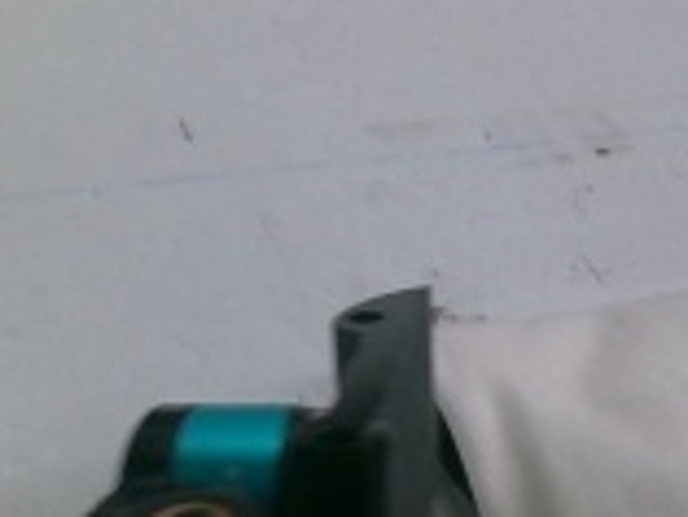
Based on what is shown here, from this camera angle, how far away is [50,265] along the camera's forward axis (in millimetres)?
157

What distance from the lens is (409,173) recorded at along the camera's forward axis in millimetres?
195

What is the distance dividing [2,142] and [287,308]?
0.178ft

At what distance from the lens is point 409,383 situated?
9.6cm

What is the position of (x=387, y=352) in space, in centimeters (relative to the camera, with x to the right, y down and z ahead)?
(0.5, 0.9, 9.4)

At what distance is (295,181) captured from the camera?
7.27 inches

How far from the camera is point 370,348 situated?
0.10m

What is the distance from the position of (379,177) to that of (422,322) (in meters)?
0.09

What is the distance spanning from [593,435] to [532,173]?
0.07 metres

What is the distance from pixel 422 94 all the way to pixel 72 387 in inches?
4.19

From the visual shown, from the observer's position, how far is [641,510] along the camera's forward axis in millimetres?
141

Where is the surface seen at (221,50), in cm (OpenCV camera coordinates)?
(-2.3, -4.1, 20.5)

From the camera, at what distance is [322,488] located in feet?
0.26

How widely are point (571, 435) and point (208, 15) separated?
0.12 m

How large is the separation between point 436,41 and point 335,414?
0.16 meters

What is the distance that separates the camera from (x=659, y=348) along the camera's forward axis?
0.572ft

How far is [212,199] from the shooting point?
176mm

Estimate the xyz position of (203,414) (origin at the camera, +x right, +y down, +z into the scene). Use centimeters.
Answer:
(-1.2, 1.4, 8.7)
